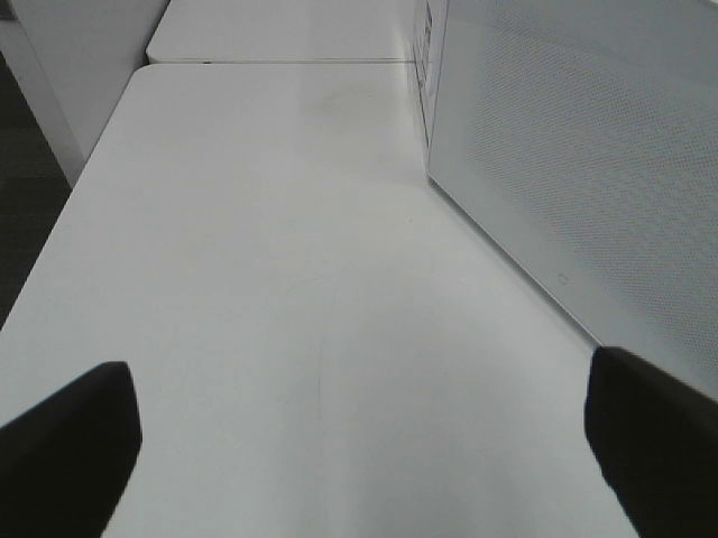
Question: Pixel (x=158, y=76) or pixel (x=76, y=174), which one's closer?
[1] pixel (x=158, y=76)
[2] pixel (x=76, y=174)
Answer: [2]

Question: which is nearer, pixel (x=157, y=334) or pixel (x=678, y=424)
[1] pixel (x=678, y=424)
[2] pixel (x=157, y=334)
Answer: [1]

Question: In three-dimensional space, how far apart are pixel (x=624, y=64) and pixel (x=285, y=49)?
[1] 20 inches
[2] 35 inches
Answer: [1]

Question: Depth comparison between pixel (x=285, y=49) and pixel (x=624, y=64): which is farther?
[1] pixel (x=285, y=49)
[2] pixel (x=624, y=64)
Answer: [1]

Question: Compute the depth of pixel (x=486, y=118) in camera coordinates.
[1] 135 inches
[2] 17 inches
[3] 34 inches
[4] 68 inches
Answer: [2]

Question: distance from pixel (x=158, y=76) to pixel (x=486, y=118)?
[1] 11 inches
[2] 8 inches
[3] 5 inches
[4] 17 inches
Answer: [4]

